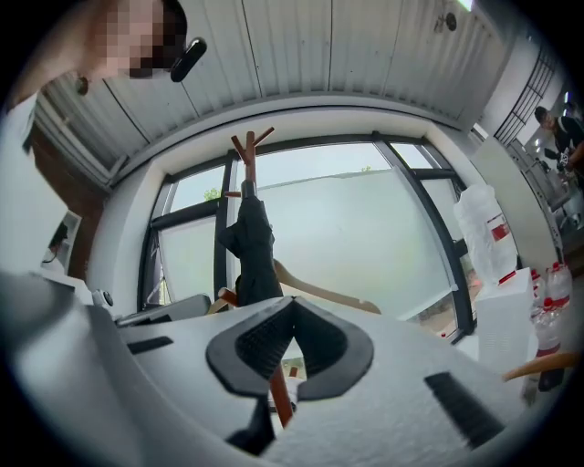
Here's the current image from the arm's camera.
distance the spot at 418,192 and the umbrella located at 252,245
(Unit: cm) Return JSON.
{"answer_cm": 141.3}
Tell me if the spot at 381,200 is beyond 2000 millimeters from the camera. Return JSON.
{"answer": false}
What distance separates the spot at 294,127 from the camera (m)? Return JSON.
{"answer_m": 1.224}
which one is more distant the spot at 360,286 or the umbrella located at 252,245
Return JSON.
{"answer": "spot at 360,286"}
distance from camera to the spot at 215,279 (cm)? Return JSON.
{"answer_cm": 78.3}
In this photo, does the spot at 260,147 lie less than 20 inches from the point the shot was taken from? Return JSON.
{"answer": false}
